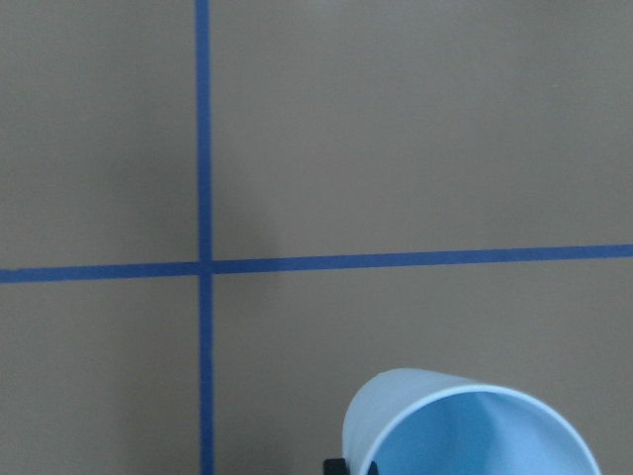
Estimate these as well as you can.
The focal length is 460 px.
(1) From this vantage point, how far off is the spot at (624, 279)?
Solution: 36.3 cm
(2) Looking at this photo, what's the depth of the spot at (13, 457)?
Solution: 33.5 cm
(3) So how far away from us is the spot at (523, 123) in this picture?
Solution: 35.4 cm
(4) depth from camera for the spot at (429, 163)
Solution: 35.0 cm
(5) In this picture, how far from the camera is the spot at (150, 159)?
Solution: 33.7 cm
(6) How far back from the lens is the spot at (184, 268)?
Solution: 34.0 cm
